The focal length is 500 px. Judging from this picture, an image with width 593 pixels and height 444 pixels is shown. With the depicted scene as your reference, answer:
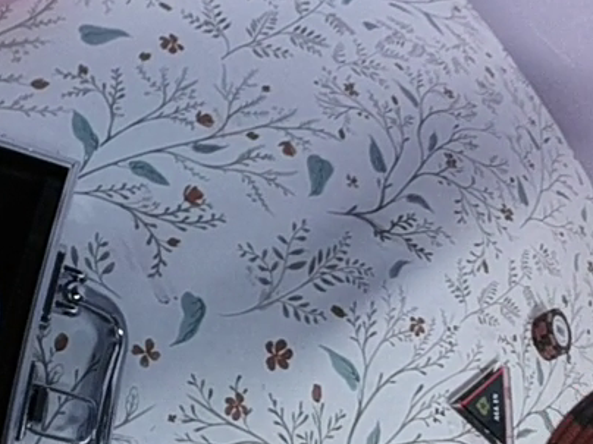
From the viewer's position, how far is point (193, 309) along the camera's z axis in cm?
23.1

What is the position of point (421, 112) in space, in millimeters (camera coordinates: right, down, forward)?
(108, -94, 415)

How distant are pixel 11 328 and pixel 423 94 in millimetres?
381

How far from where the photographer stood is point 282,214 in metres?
0.285

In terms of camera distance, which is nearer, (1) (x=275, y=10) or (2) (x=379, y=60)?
(1) (x=275, y=10)

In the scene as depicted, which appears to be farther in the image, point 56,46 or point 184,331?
point 56,46

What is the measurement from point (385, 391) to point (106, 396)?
15.8cm

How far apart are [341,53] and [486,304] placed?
22.4cm

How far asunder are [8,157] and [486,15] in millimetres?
689

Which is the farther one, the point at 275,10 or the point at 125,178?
the point at 275,10

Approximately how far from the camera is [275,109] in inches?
12.59

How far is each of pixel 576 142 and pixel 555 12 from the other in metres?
0.183

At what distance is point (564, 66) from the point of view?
616 millimetres

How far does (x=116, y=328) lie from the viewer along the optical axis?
198 millimetres

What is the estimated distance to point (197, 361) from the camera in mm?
221

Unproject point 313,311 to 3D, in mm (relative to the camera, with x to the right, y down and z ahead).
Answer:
(9, 48, 268)

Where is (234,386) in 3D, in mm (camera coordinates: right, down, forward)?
(-28, 77, 226)

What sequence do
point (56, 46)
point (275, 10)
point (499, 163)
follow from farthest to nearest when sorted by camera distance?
point (499, 163)
point (275, 10)
point (56, 46)

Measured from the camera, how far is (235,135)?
0.292 metres

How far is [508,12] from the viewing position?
25.36 inches

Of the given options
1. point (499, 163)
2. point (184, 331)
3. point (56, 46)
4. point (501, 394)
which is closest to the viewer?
point (184, 331)

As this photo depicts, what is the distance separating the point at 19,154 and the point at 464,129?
379mm

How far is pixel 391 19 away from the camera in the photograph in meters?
0.464
